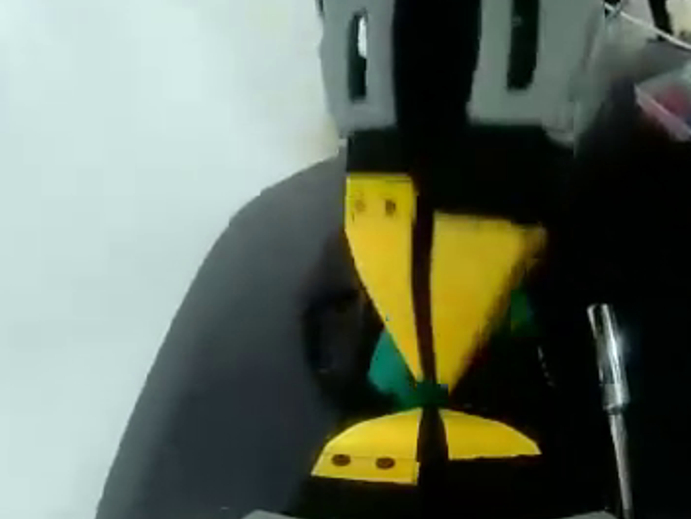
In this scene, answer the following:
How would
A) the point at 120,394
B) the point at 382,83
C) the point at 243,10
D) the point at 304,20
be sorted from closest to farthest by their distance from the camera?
the point at 382,83 < the point at 120,394 < the point at 243,10 < the point at 304,20

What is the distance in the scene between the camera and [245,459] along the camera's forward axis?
17.8cm

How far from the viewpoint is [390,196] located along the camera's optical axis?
0.097 meters

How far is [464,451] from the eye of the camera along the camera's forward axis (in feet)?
0.268

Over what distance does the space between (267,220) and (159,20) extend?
0.279 metres

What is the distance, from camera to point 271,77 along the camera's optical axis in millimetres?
544

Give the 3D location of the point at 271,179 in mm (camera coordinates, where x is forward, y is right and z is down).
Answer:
(516, -96, -99)

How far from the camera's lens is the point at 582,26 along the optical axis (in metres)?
0.061

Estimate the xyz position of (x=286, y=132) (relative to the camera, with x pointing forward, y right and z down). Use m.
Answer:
(0.557, -0.086, -0.174)

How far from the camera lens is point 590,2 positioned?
0.193 ft

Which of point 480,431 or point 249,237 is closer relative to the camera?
point 480,431

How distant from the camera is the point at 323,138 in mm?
629

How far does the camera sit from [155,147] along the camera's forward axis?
0.379 meters

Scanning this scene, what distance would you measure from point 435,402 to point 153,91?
0.413m

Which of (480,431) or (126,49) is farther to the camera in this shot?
(126,49)

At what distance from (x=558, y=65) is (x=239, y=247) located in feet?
1.050

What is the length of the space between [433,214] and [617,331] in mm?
65
